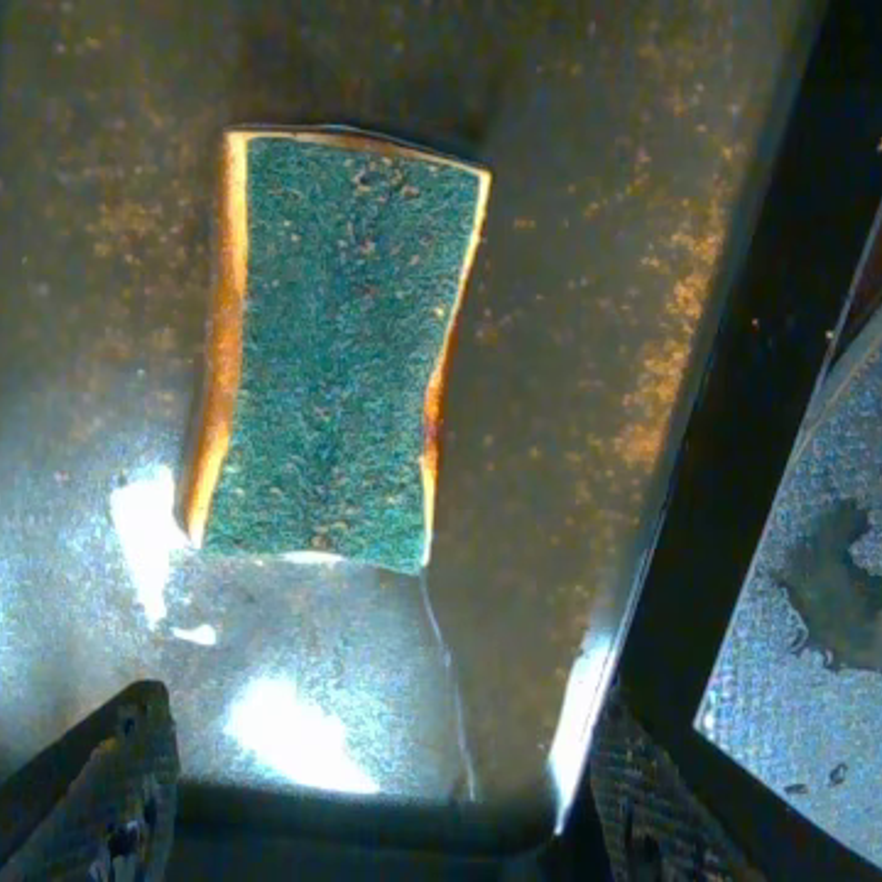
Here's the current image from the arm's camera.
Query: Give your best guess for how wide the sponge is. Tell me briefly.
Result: The real-world width of the sponge is close to 0.049 m.
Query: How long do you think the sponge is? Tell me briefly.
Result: The estimate for the length of the sponge is 0.087 m.
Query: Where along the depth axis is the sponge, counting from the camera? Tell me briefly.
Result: The camera is separated from the sponge by 0.154 m.
